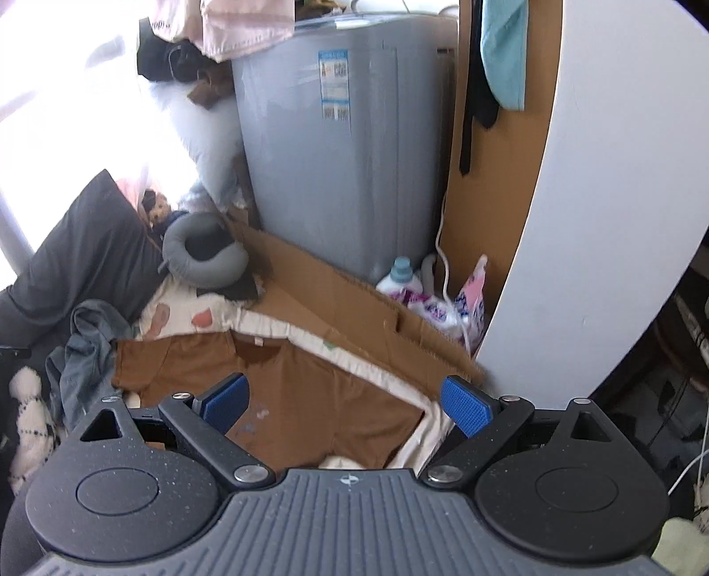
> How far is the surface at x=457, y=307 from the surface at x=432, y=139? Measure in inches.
16.7
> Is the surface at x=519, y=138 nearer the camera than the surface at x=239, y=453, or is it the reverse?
surface at x=239, y=453
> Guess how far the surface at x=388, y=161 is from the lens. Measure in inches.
26.9
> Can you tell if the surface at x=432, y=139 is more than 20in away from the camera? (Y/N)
Y.
